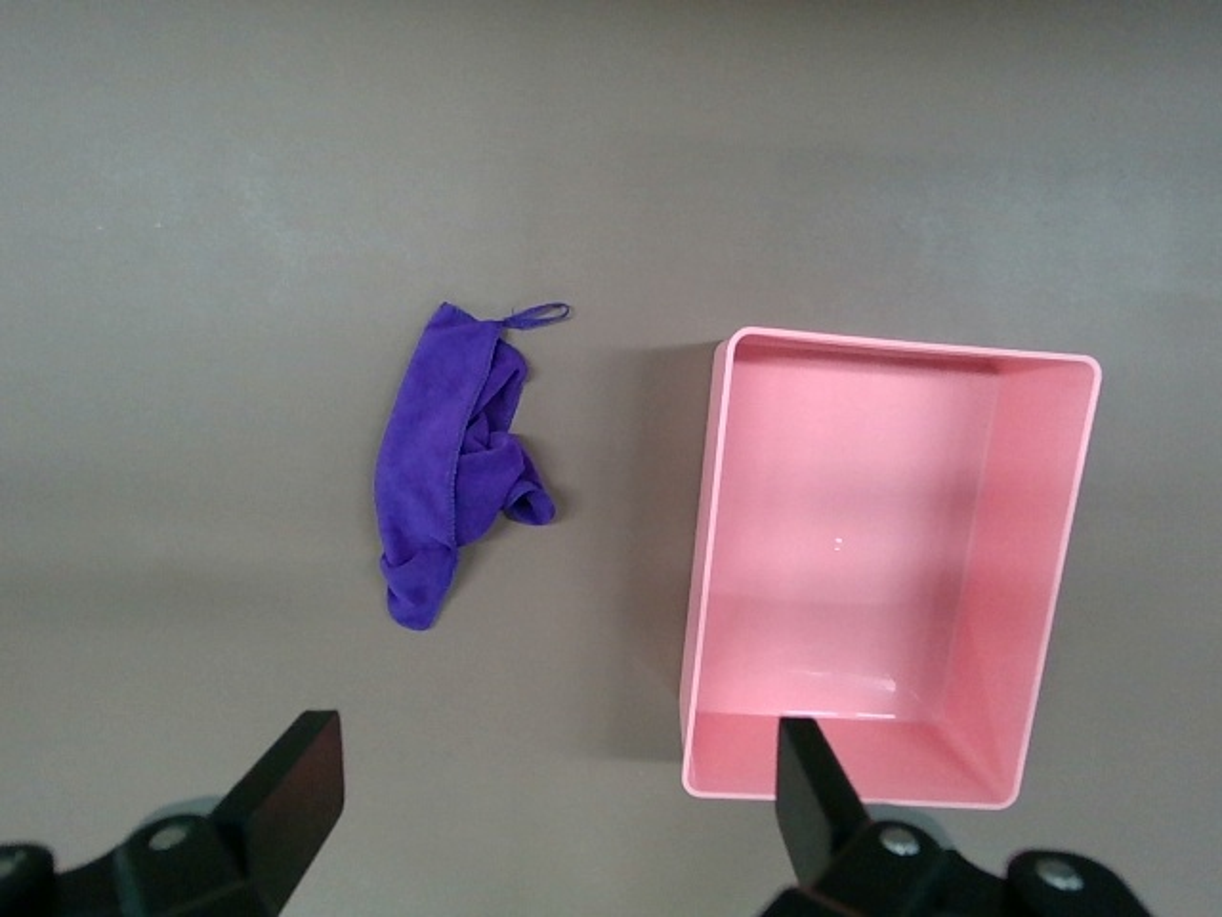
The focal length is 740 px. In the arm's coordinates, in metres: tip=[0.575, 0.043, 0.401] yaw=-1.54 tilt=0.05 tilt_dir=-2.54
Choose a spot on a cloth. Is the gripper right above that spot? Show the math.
Cloth: at (451, 469)
Going straight down, the gripper lands at: (583, 458)
Error right in the picture ≈ -0.092 m
Error up in the picture ≈ 0.001 m
Picture right, in the arm's axes = (cos(yaw), sin(yaw)) = (cos(-1.54), sin(-1.54)) = (0.031, -1.000)
Picture up, in the arm's axes = (-sin(yaw), cos(yaw)) = (1.000, 0.031)
Move = error right × picture right + error up × picture up = -0.092 × (0.031, -1.000) + 0.001 × (1.000, 0.031) = (-0.002, 0.092) m
Target = tip + move = (0.575, 0.043) + (-0.002, 0.092) = (0.573, 0.135) m
Distance to move = √((-0.002)² + 0.092²) = 0.092 m
Lined up (within 0.02 m)? 0.092 ≥ 0.02, so no
